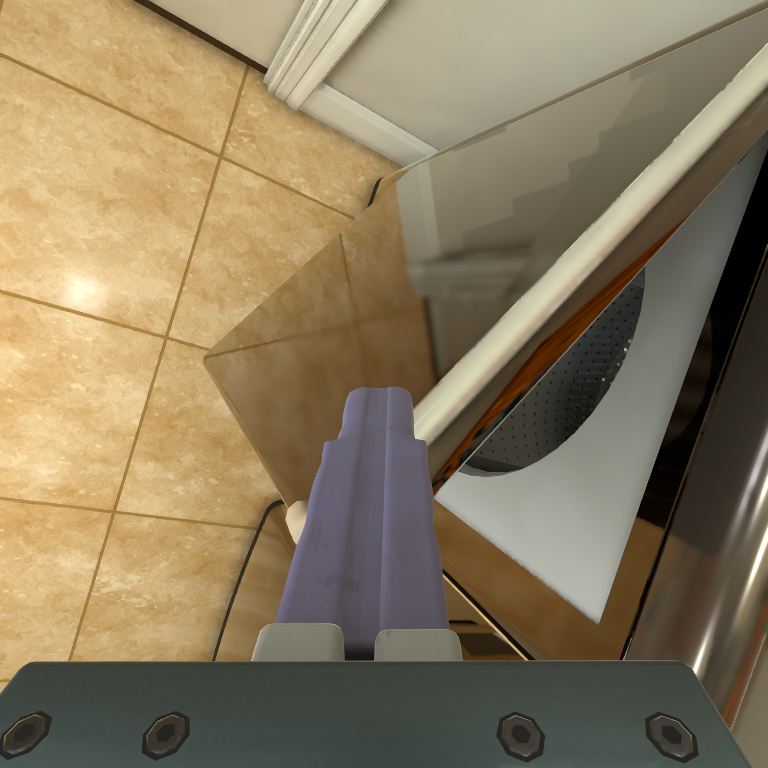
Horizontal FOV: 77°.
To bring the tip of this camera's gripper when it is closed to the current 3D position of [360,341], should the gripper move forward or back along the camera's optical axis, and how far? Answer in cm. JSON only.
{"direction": "forward", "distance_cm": 24.1}

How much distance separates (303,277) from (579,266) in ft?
1.954

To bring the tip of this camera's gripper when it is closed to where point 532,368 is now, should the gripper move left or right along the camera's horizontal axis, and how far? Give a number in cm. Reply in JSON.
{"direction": "right", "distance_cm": 8.2}

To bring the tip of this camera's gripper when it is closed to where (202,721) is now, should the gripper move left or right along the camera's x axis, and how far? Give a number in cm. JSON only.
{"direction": "left", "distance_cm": 1.8}

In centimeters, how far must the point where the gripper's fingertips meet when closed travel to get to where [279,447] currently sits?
20.2

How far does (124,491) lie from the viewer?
110.5cm

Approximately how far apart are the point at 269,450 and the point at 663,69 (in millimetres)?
486

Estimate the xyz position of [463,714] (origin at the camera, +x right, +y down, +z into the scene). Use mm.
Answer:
(9, 35, 52)

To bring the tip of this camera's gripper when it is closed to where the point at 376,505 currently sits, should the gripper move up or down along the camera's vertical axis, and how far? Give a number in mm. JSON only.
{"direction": "down", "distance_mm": 17}

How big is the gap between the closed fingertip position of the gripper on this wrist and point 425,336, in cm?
17.7

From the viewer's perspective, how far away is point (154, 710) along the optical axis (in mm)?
53

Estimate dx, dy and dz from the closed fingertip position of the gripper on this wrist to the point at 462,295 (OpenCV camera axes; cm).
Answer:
(5.8, -7.3, 18.1)

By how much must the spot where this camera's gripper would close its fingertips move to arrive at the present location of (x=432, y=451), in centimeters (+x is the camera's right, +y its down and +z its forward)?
(2.6, 2.6, 7.9)

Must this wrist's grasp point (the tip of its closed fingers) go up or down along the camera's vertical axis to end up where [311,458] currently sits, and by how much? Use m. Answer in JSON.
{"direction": "down", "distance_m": 0.039}

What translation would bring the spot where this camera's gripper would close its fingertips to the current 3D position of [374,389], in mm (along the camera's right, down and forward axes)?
(-2, -7, -5)

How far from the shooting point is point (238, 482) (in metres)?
1.214

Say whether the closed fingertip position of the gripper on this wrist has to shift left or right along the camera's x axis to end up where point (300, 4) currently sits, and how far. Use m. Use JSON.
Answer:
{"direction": "left", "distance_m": 0.138}

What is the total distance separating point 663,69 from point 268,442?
19.05 inches

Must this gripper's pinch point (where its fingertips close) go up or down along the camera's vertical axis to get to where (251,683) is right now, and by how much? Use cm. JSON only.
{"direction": "down", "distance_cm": 2.6}

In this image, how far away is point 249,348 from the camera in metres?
0.654
